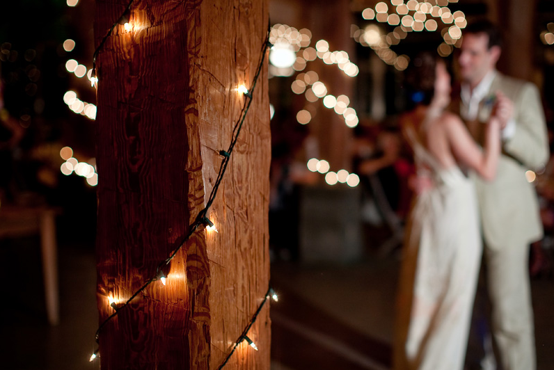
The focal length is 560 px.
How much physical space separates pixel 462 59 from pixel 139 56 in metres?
1.66

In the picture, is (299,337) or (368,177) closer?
(299,337)

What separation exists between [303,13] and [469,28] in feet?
14.3

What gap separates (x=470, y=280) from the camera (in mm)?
2628

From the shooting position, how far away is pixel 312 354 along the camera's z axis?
11.5ft

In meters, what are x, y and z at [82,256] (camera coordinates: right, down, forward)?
(-2.11, 0.77, 6.13)

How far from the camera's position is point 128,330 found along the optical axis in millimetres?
1815

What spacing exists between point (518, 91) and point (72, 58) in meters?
6.60

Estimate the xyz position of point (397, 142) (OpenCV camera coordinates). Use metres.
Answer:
(1.49, -0.52, 6.98)

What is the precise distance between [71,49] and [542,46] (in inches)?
317

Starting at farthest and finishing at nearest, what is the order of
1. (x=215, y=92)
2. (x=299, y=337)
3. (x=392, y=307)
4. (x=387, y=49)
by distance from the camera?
(x=387, y=49) > (x=392, y=307) > (x=299, y=337) > (x=215, y=92)

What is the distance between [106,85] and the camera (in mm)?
1803

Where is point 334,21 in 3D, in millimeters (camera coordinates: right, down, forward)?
(605, -1719, 5924)

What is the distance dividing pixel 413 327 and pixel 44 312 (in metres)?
2.94

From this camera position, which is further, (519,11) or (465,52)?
(519,11)

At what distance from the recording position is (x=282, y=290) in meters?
4.89

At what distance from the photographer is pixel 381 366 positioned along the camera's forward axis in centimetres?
332

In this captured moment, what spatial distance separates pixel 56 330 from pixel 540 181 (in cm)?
463

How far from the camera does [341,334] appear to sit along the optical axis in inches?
152

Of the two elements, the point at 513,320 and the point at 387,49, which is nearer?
the point at 513,320

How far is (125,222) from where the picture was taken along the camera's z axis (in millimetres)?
1777

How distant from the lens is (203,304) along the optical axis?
1.58 meters

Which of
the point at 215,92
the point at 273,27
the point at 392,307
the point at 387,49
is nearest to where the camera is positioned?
the point at 215,92
